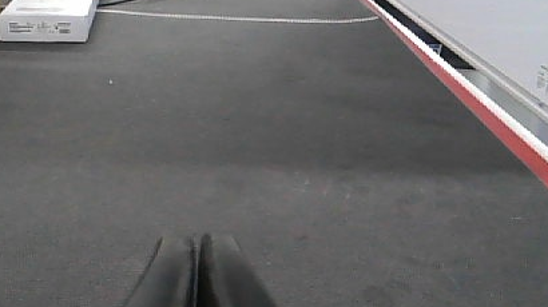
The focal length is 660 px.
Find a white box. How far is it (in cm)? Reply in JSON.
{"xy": [54, 10], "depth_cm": 108.0}
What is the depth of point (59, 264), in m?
0.46
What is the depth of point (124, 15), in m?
1.29
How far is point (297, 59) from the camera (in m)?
1.01
